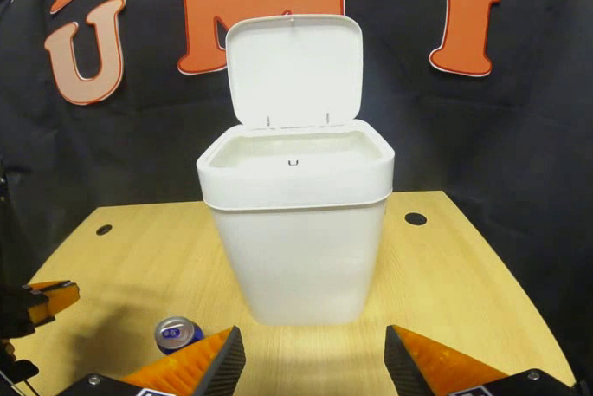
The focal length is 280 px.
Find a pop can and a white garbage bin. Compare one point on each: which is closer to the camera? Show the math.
Pop can: at (179, 332), depth ≈ 26.6 cm
White garbage bin: at (294, 172), depth ≈ 24.0 cm
Depths: 24.0 < 26.6
Answer: white garbage bin
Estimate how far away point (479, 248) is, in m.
0.507
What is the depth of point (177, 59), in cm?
41.8
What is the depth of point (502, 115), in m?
0.499
